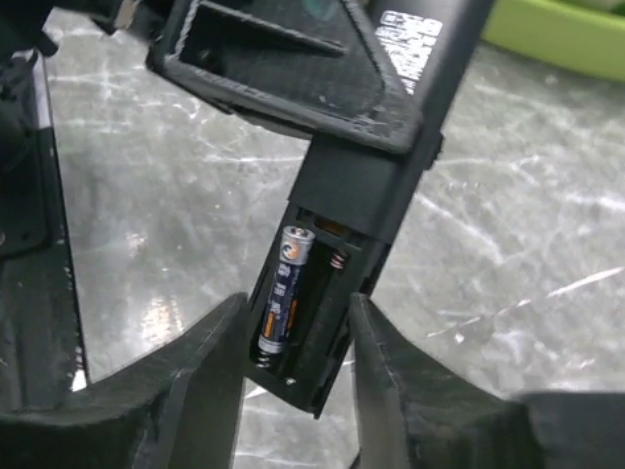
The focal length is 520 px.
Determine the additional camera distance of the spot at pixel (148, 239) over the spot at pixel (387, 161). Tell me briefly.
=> by 24.6 centimetres
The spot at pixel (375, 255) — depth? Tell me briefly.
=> Somewhere near 16.1 centimetres.
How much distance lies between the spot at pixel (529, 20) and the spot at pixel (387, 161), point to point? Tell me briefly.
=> About 33.8 centimetres, straight-line.
